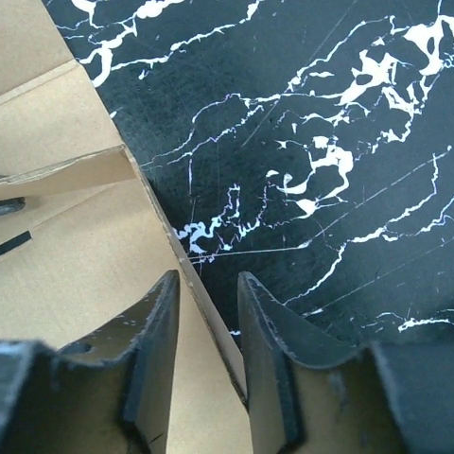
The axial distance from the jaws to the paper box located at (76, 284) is 0.013 m.
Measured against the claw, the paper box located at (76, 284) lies left.
